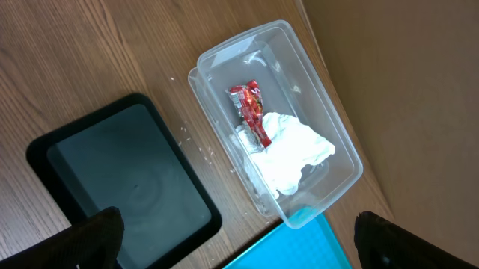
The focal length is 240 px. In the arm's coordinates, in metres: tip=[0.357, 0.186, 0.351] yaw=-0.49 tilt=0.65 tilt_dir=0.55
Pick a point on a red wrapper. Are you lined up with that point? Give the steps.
Red wrapper: pixel (245, 93)
Where the gripper would land if lowered straight down: (167, 171)
Offset right in the image ≈ 0.138 m
Offset up in the image ≈ 0.149 m
Image right, in the arm's axes = (cos(yaw), sin(yaw)) = (cos(-0.49), sin(-0.49)) = (0.882, -0.471)
Image up, in the arm's axes = (-sin(yaw), cos(yaw)) = (0.471, 0.882)
Move = offset right · image right + offset up · image up = 0.138 · (0.882, -0.471) + 0.149 · (0.471, 0.882) = (0.192, 0.066) m
New position = tip + move = (0.357, 0.186) + (0.192, 0.066) = (0.549, 0.252) m
Distance to move = √(0.192² + 0.066²) = 0.203 m
Lined up (within 0.02 m)? 0.203 ≥ 0.02, so no
